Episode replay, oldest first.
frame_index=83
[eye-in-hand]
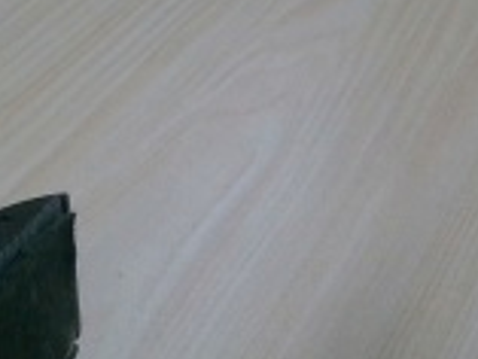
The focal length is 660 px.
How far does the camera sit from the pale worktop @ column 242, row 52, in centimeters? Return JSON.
{"value_cm": 25.8}
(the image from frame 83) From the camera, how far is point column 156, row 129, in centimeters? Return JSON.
{"value_cm": 23.7}
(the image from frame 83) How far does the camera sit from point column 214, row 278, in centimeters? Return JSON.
{"value_cm": 20.3}
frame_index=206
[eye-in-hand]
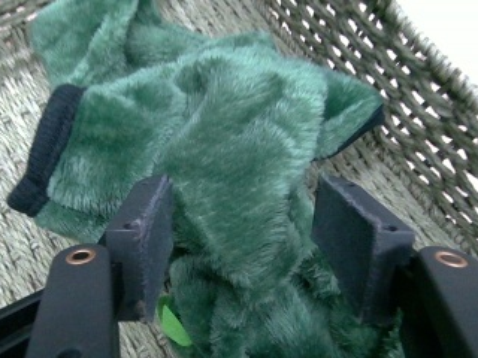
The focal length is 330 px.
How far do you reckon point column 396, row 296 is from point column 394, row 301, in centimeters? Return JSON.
{"value_cm": 0.2}
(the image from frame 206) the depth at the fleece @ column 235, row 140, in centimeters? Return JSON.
{"value_cm": 13.1}
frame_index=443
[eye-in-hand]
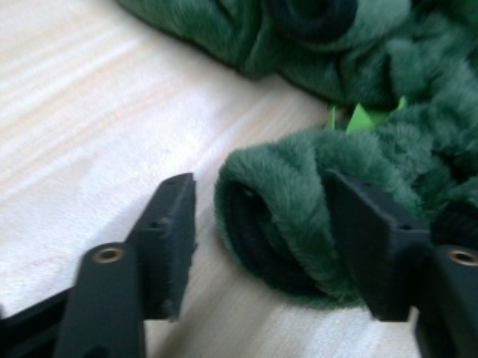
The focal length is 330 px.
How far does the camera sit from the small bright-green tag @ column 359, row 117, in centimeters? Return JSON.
{"value_cm": 12.1}
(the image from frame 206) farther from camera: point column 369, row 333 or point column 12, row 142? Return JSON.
{"value": "point column 12, row 142"}
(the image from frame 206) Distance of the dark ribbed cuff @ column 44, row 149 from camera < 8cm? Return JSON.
{"value": false}
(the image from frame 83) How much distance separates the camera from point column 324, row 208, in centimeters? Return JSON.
{"value_cm": 21.7}
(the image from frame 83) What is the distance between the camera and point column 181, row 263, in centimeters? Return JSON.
{"value_cm": 20.7}
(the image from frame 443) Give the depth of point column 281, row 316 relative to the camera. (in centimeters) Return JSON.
{"value_cm": 11.0}
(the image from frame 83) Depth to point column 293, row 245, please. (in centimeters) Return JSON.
{"value_cm": 20.9}
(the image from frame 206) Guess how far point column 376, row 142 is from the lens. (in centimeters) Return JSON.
{"value_cm": 19.4}
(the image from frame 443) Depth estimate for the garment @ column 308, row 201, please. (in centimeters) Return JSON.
{"value_cm": 9.0}
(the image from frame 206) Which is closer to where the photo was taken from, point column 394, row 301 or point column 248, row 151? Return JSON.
{"value": "point column 394, row 301"}
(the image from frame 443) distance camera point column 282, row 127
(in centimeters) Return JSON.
{"value_cm": 14.4}
